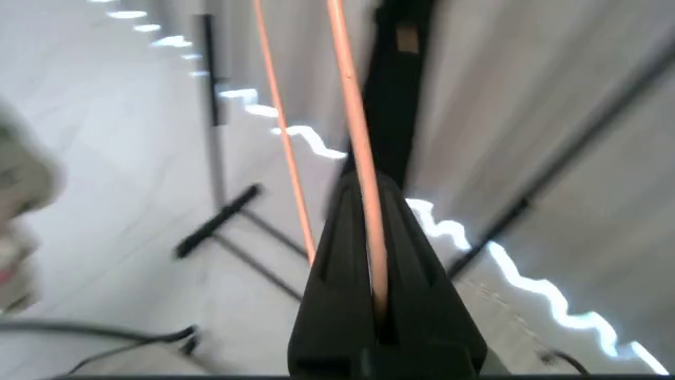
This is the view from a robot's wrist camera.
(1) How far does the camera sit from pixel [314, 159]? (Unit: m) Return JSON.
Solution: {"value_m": 1.48}
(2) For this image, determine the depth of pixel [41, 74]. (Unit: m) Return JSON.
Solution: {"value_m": 1.44}
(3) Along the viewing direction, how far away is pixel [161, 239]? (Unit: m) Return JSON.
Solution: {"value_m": 1.15}
